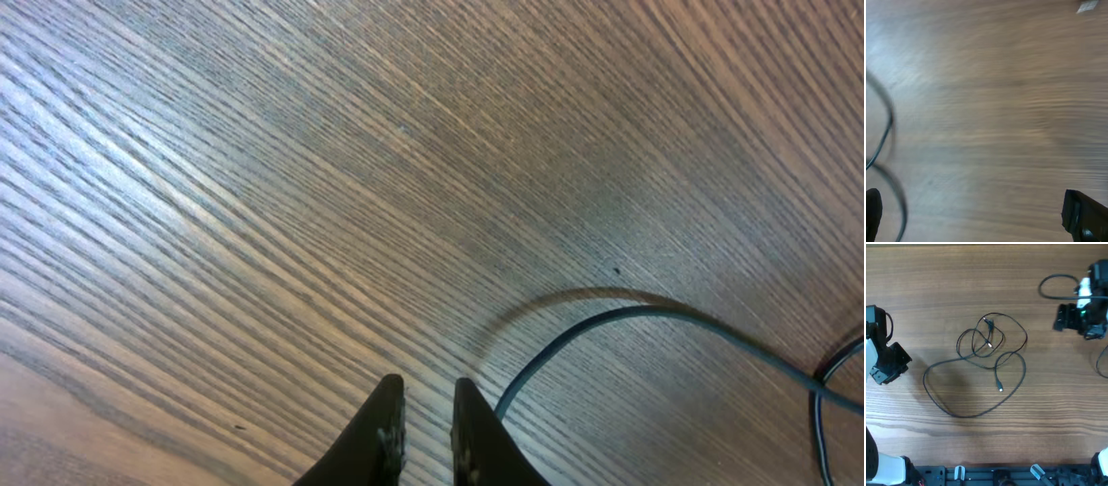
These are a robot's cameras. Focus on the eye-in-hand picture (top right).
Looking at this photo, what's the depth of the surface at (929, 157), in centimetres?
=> About 21.1 centimetres
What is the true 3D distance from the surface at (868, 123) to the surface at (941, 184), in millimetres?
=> About 97 millimetres
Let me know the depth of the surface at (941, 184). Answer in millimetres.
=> About 218 millimetres
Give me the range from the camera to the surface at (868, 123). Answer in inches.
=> About 8.4 inches
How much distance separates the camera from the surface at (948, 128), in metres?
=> About 0.199 metres
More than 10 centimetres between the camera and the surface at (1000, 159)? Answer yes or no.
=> Yes
